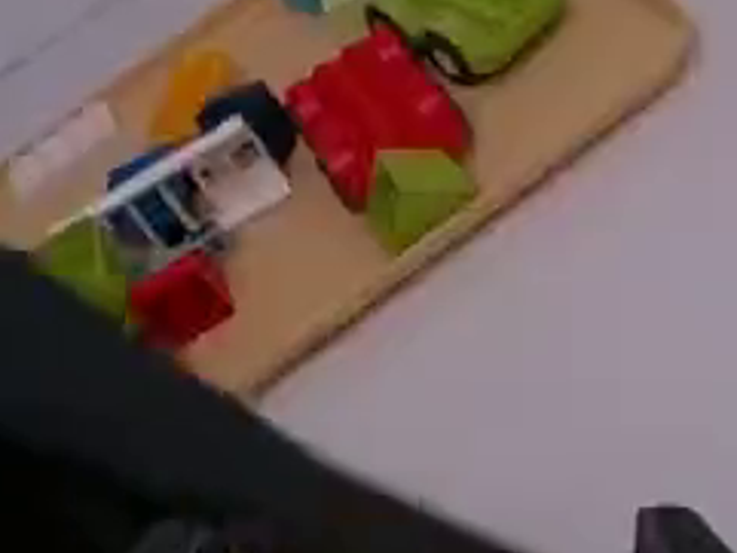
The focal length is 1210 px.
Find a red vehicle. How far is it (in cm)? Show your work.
Position in the image: (368, 99)
Edges: (315, 152), (434, 82)
Size in the image = √((434 - 315)² + (152 - 82)²) = 138 px
Physical size ≈ 5.7 cm
Distance from the camera = focal length · physical size / size in the image = 1210 · 5.7 / 138 = 50.0 cm
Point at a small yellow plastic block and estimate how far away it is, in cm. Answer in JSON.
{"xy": [206, 68], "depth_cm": 59.7}
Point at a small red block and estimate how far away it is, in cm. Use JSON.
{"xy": [185, 297], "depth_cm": 48.0}
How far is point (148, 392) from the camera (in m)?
0.12
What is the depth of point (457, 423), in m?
0.40
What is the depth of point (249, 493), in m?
0.11
